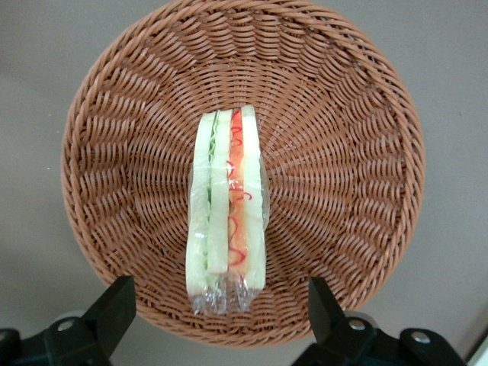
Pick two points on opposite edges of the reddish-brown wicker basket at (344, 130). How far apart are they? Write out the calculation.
Physical size ~ 28.9 cm
Opposite edges: (61, 173), (423, 173)
Apparent size = 423 - 61 = 362 px
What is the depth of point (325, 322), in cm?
11.6
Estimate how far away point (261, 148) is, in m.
0.269
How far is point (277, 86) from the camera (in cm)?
26.2
